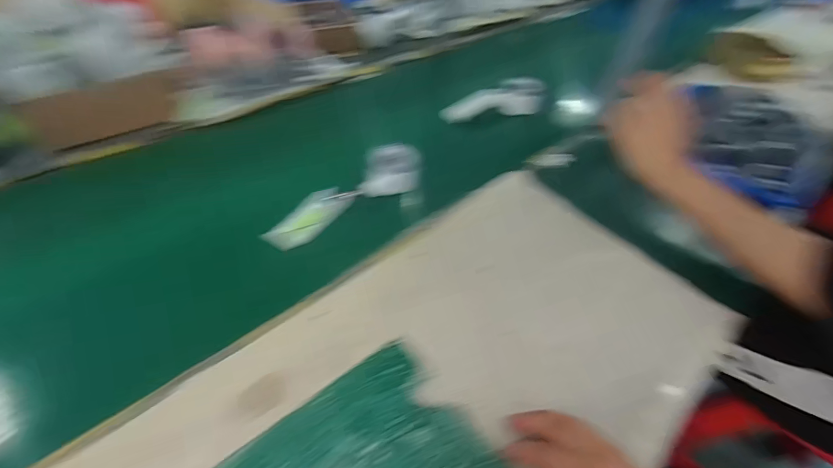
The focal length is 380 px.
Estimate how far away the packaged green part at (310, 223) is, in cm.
51.5
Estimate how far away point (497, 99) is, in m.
0.714
